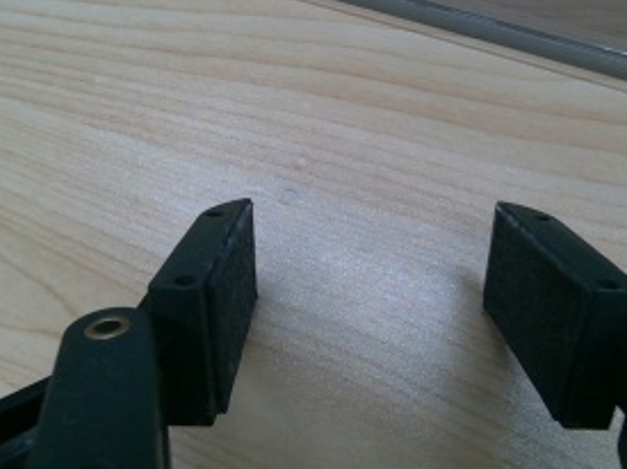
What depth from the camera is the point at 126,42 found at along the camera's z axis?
0.485 ft

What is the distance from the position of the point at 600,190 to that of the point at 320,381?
3.23 inches

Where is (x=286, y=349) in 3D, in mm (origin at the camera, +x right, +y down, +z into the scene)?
(-5, 24, 103)

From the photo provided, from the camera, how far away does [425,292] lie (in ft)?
0.35

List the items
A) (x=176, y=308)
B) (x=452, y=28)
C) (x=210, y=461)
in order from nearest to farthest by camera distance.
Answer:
(x=176, y=308) < (x=210, y=461) < (x=452, y=28)

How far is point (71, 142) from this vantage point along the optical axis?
130 millimetres

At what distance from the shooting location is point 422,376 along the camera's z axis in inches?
3.90

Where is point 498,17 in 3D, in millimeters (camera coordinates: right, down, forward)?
(56, -66, 147)

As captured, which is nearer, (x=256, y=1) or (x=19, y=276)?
(x=19, y=276)

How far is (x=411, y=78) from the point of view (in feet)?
0.45

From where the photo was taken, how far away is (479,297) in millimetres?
107

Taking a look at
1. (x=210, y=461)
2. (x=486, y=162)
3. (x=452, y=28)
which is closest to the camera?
(x=210, y=461)

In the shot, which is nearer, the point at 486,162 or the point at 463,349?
the point at 463,349

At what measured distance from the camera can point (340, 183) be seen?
12.2 centimetres

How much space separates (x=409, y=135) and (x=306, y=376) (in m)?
0.07

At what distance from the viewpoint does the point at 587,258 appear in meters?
0.07

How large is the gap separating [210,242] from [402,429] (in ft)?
0.17

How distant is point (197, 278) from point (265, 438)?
1.69 inches

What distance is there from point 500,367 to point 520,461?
17mm

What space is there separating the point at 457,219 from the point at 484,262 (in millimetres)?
12

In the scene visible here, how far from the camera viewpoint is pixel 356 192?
12.0 centimetres

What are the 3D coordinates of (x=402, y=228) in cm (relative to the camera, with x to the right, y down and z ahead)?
(2.1, -0.1, 11.5)

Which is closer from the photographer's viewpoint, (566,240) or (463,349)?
(566,240)
